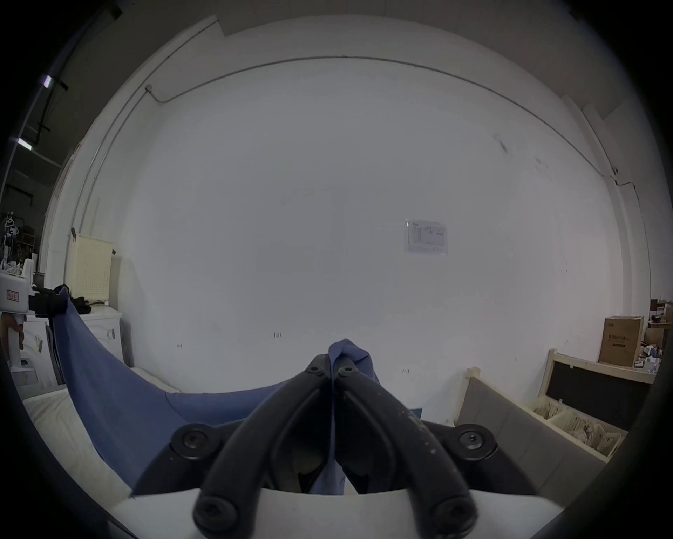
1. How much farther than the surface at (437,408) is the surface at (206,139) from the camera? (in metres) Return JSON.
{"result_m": 0.238}
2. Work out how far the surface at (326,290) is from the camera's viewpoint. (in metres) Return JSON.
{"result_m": 0.889}
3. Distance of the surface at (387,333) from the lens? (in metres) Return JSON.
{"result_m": 0.855}
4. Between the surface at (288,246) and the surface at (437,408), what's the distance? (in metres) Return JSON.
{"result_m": 1.135}
